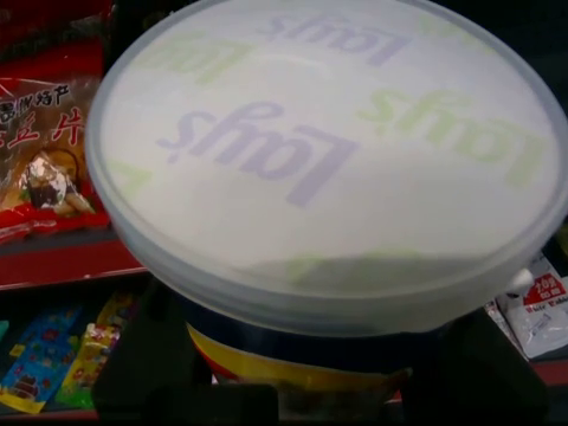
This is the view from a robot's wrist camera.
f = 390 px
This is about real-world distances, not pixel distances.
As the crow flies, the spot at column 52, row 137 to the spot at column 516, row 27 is 66 centimeters.
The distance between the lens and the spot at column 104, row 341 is 74 centimeters.
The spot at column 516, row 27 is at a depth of 58 centimeters.
